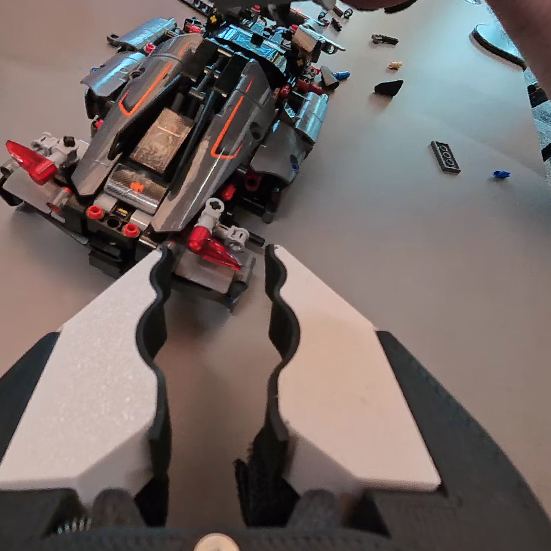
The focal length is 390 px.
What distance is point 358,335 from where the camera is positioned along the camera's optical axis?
3.73 inches

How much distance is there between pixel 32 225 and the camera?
0.178 m

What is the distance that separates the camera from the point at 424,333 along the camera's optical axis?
0.236 m

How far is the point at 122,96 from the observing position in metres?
0.174

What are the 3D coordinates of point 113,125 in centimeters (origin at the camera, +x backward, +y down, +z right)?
(-16.3, -6.5, -7.1)

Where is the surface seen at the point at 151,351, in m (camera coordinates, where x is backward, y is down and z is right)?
(-0.099, 0.021, -0.034)

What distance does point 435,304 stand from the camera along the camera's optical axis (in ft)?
0.826

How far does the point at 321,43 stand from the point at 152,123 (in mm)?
148

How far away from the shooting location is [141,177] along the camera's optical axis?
0.517 feet

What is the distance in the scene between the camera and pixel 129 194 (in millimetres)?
153

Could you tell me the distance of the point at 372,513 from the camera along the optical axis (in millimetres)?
60

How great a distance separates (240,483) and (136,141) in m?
0.152

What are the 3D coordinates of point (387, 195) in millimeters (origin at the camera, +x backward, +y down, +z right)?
(-294, -55, 76)

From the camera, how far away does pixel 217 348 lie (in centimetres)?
18.2
